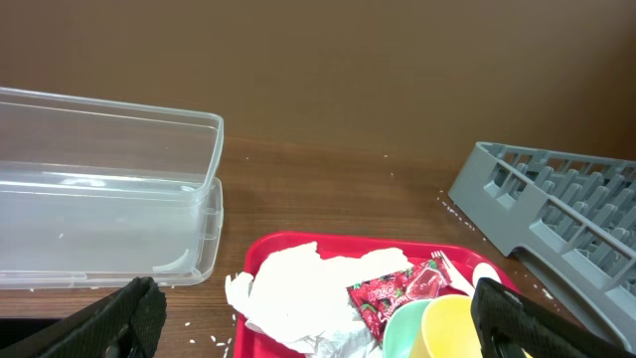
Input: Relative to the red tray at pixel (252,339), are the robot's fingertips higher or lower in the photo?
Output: In the photo, the robot's fingertips appear higher than the red tray at pixel (252,339).
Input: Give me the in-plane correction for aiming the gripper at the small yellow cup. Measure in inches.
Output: Move 3.4in to the right and 4.5in down.
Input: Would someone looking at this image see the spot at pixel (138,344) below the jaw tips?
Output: Yes.
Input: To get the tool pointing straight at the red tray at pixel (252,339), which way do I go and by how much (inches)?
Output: You'd go 2.1in to the left and 6.3in down.
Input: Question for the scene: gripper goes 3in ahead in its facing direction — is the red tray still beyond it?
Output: Yes
